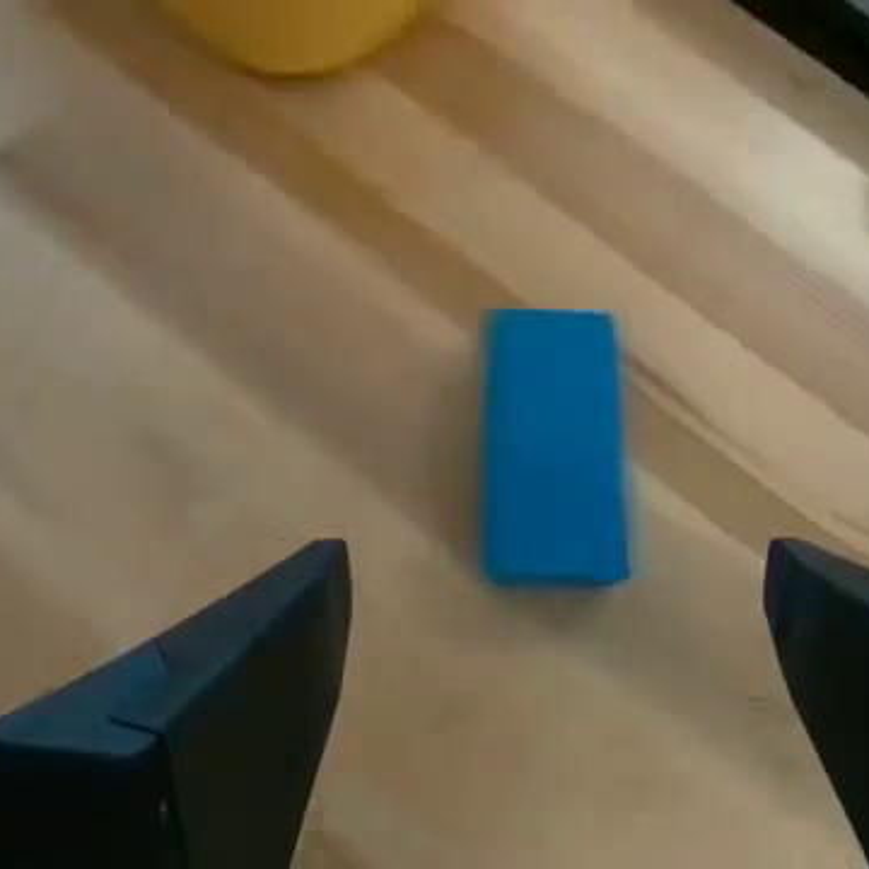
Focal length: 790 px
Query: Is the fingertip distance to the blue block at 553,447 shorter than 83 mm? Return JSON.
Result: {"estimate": true}
